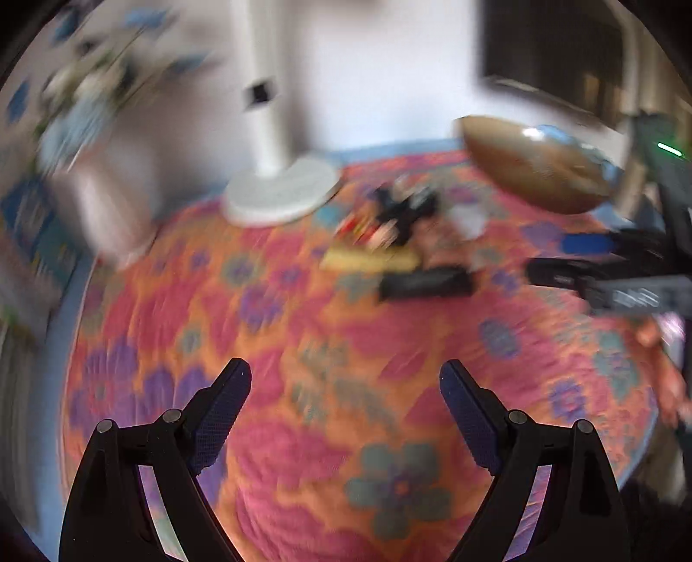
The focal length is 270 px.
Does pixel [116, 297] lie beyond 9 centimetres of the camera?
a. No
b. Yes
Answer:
b. Yes
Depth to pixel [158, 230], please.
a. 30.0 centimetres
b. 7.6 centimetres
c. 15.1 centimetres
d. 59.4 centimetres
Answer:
a. 30.0 centimetres
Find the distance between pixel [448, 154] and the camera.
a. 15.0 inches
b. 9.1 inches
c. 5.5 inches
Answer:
a. 15.0 inches
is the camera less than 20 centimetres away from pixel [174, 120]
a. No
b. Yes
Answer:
a. No
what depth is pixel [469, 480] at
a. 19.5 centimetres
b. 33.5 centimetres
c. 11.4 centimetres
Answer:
c. 11.4 centimetres
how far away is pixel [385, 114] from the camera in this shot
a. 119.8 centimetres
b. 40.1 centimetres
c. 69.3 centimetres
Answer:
b. 40.1 centimetres
